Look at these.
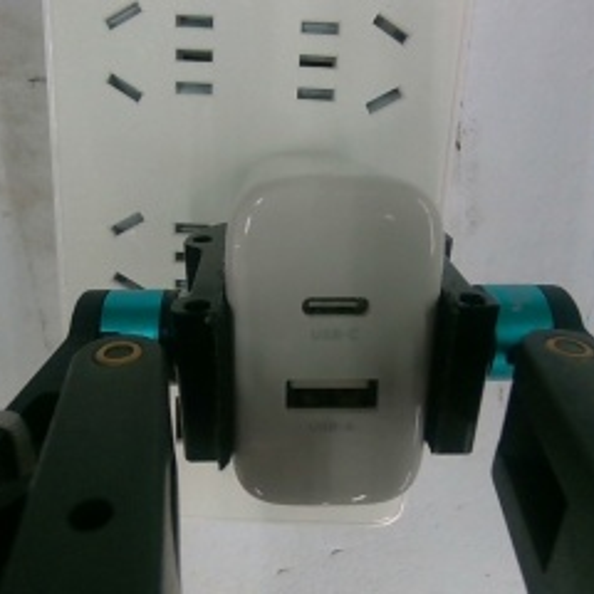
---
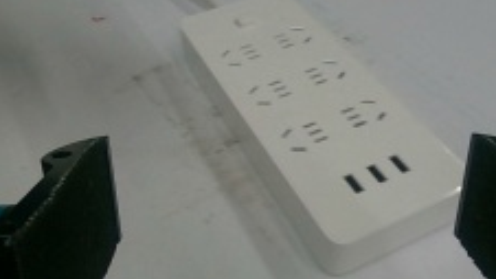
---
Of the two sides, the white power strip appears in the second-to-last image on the left.
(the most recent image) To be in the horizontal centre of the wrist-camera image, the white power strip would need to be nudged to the left.
